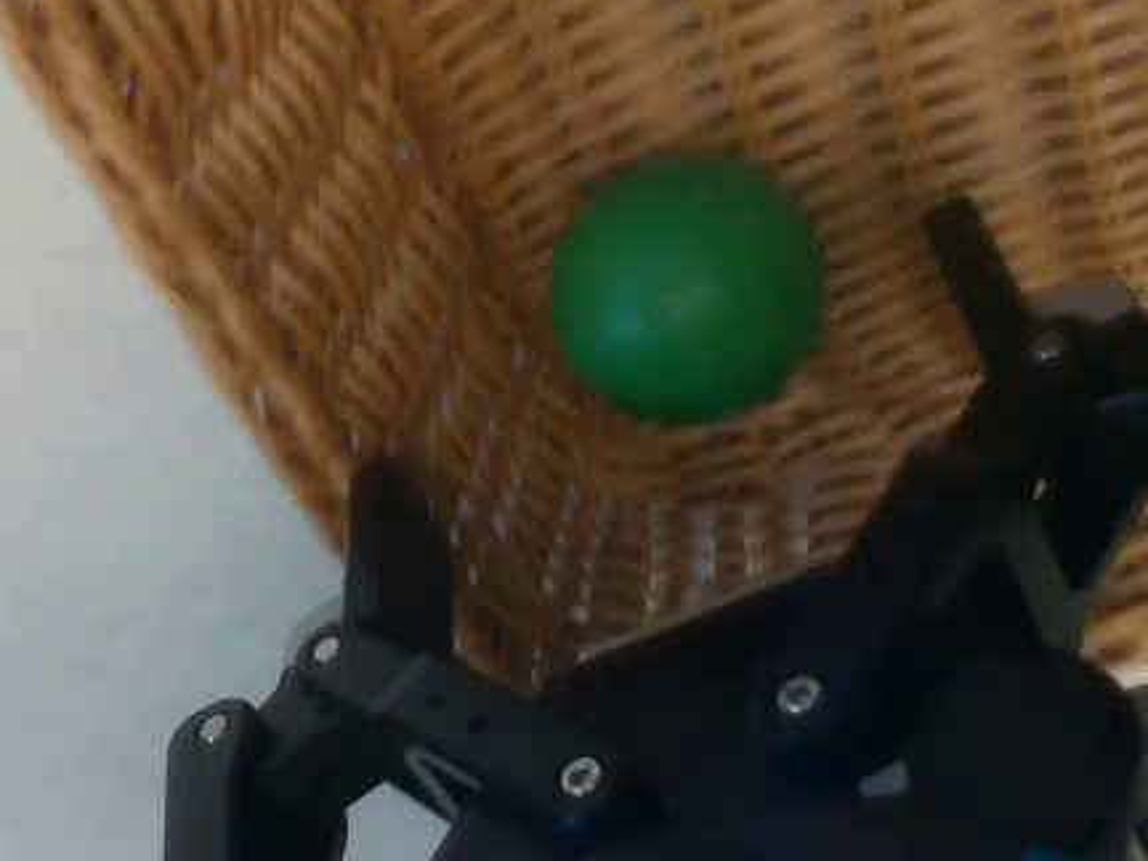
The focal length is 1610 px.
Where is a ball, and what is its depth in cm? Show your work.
Position in the image: (686, 285)
Edges: (551, 289), (825, 289)
Size in the image = 825 − 551 = 274 px
True size ≈ 4.4 cm
Depth = focal length × true size / size in the image = 1610 × 4.4 / 274 = 25.9 cm
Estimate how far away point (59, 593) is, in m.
0.392
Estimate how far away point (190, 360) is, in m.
0.335
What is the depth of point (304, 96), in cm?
25.5
